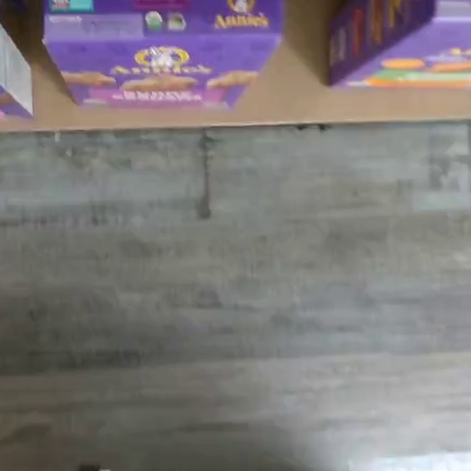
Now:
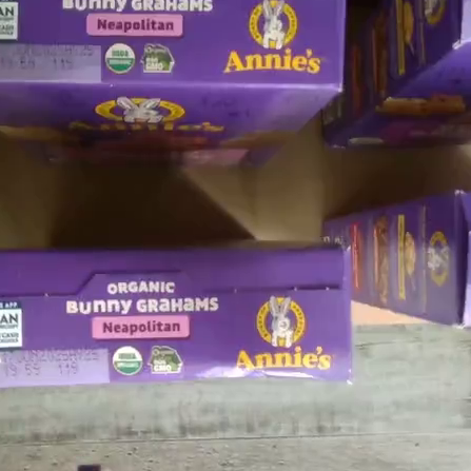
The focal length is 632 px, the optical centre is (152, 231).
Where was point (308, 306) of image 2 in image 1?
out of view
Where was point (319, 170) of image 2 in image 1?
hidden
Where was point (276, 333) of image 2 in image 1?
out of view
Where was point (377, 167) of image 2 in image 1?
hidden
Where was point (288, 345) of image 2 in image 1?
out of view
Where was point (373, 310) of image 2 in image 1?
[111, 118]
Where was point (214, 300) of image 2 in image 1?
out of view
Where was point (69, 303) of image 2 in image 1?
out of view
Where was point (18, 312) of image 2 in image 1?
out of view
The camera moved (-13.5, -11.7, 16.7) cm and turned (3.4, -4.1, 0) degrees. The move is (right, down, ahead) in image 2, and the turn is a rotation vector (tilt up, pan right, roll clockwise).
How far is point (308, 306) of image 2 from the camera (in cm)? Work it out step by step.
Same point in image 1: out of view, so can't triangulate
Depth by eye ≈ 20.5 cm
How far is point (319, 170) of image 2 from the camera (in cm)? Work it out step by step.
Same point in image 1: hidden, so can't triangulate
Depth by eye ≈ 40.7 cm
